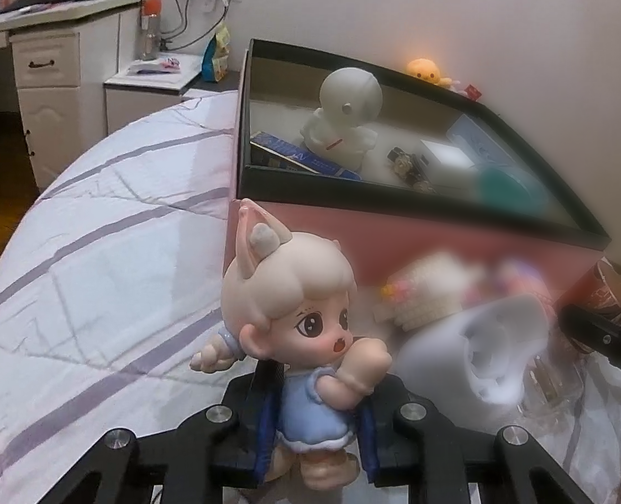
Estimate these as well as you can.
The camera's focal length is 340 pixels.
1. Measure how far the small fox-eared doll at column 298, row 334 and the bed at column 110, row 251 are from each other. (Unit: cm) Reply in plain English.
Straight-line distance, the small fox-eared doll at column 298, row 334 to the bed at column 110, row 251: 10.9 centimeters.
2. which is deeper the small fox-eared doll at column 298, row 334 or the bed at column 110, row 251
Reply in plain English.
Depth comparison of the small fox-eared doll at column 298, row 334 and the bed at column 110, row 251: the farther is the bed.
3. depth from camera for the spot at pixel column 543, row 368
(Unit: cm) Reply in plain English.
Relative to the camera, the spot at pixel column 543, row 368 sits at a depth of 14.9 centimeters.
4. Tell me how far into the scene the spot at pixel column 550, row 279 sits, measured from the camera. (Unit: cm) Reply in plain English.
The spot at pixel column 550, row 279 lies at roughly 20.6 centimeters from the camera.
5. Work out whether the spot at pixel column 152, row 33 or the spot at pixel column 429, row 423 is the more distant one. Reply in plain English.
Out of the spot at pixel column 152, row 33 and the spot at pixel column 429, row 423, the one further from the camera is the spot at pixel column 152, row 33.
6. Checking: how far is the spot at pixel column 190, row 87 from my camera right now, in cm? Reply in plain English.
From the viewpoint of this photo, the spot at pixel column 190, row 87 is 103.1 centimeters away.
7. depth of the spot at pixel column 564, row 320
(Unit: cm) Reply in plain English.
From the lens, the spot at pixel column 564, row 320 is about 15.0 centimeters away.
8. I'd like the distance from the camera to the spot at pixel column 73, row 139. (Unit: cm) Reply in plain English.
Measured from the camera, the spot at pixel column 73, row 139 is 89.9 centimeters away.
